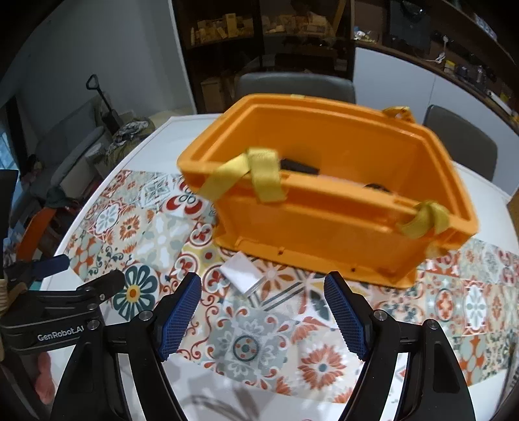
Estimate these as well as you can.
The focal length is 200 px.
width check, the small white block vs 2 inches: is it wider
Yes or no?
No.
What is the maximum extent of the small white block?
1.9 inches.
For the log: distance between the small white block at pixel [241, 275] and the orange plastic bin at pixel [324, 220]?
4.7 inches.
i need the depth for the orange plastic bin
6.3 inches.
